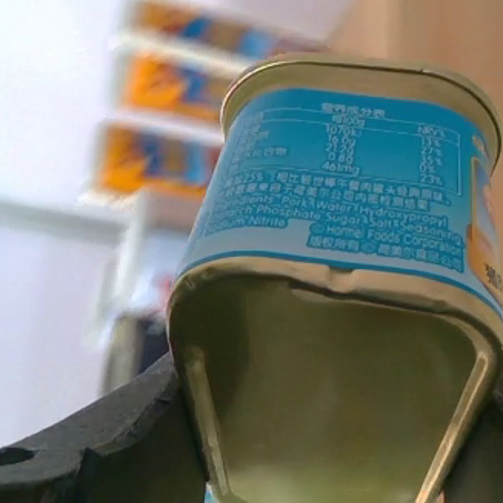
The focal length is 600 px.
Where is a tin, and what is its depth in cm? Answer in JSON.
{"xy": [337, 319], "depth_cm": 8.4}
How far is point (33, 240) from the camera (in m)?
0.931
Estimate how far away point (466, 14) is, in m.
0.363
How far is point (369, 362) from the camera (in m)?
0.090
